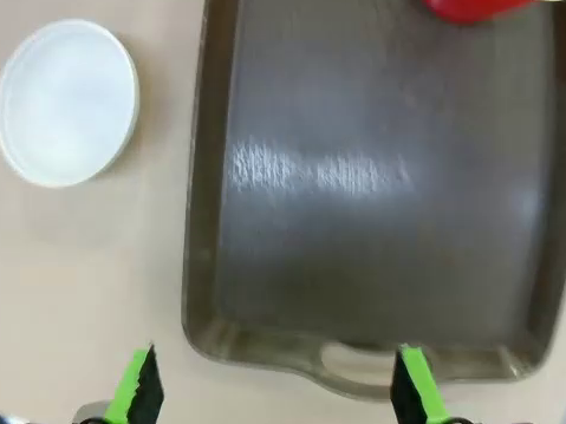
(1) What's the z-distance of pixel (x=183, y=194) from the camera?
[1] 49.0 cm [2] 19.3 cm [3] 30.7 cm [4] 12.1 cm
Solution: [3]
(2) What's the z-distance of pixel (x=362, y=247) from the camera?
[1] 30.4 cm [2] 240.0 cm [3] 120.5 cm [4] 60.5 cm
Solution: [1]
(3) What's the z-distance of pixel (x=428, y=112) from the camera?
[1] 87.5 cm [2] 50.4 cm [3] 29.0 cm
Solution: [3]
(4) What's the z-distance of pixel (x=24, y=408) from the camera?
[1] 33.5 cm [2] 17.8 cm
Solution: [1]
